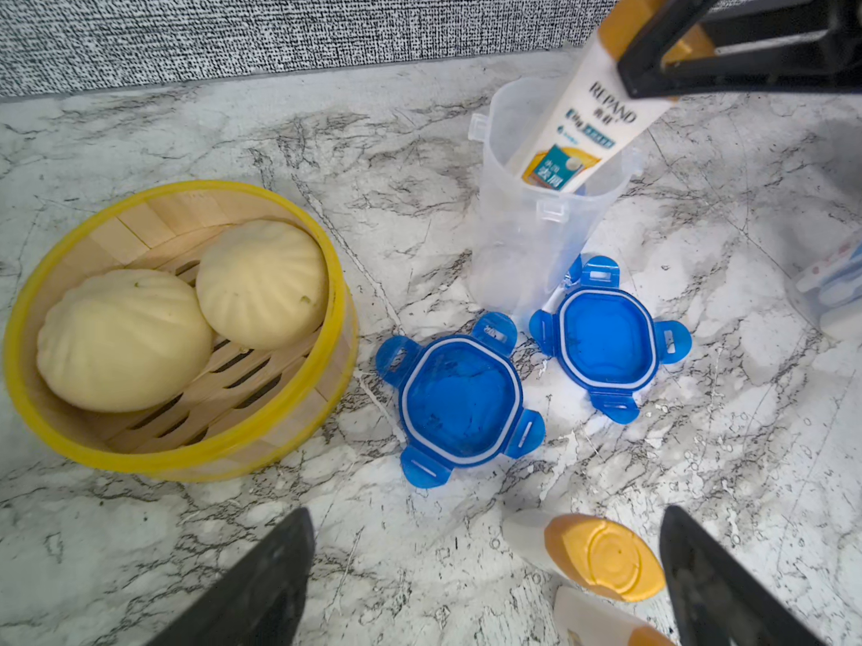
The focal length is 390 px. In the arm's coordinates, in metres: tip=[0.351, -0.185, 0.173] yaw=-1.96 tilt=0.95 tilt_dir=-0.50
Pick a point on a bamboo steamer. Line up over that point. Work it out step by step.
Bamboo steamer: at (181, 457)
Spot straight below the gripper: (439, 518)
Gap right in the picture ≈ -0.126 m
Gap up in the picture ≈ 0.024 m
Picture right, in the arm's axes = (cos(yaw), sin(yaw)) = (cos(-1.96), sin(-1.96)) = (-0.379, -0.925)
Picture up, in the arm's axes = (-sin(yaw), cos(yaw)) = (0.925, -0.379)
Move = gap right × picture right + gap up × picture up = -0.126 × (-0.379, -0.925) + 0.024 × (0.925, -0.379) = (0.070, 0.107) m
Target = tip + move = (0.351, -0.185) + (0.070, 0.107) = (0.421, -0.078) m
Distance to move = √(0.070² + 0.107²) = 0.128 m
Lined up to begin with (within 0.02 m)? 0.128 ≥ 0.02, so no
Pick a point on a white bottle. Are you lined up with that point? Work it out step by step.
White bottle: at (578, 125)
Spot straight below the gripper: (439, 518)
Gap right in the picture ≈ 0.044 m
Gap up in the picture ≈ 0.143 m
Picture right, in the arm's axes = (cos(yaw), sin(yaw)) = (cos(-1.96), sin(-1.96)) = (-0.379, -0.925)
Picture up, in the arm's axes = (-sin(yaw), cos(yaw)) = (0.925, -0.379)
Move = gap right × picture right + gap up × picture up = 0.044 × (-0.379, -0.925) + 0.143 × (0.925, -0.379) = (0.116, -0.095) m
Target = tip + move = (0.351, -0.185) + (0.116, -0.095) = (0.467, -0.280) m
Distance to move = √(0.116² + (-0.095)²) = 0.150 m
Lined up (within 0.02 m)? 0.150 ≥ 0.02, so no
